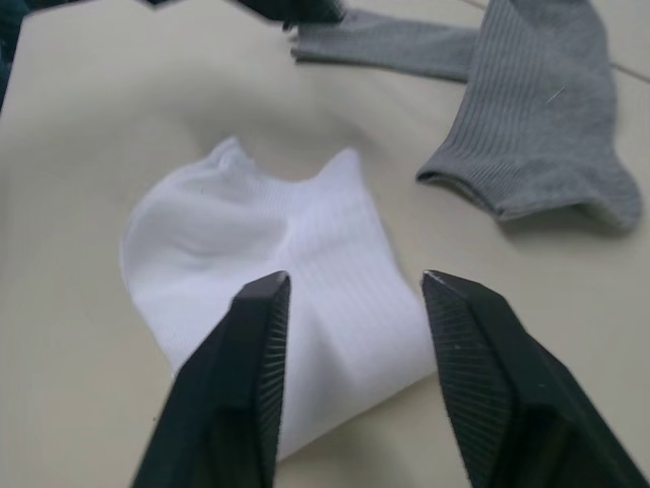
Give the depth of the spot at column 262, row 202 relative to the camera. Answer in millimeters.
About 188 millimeters from the camera.
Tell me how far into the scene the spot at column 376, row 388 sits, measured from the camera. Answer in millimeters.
That's 116 millimeters.
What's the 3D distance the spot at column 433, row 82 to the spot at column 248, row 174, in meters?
Somewhere around 0.167 meters.
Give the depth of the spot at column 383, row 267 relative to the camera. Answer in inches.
Looks like 6.0 inches.
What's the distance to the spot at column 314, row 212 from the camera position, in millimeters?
The camera is 187 millimeters from the spot at column 314, row 212.
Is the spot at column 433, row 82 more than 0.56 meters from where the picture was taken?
No
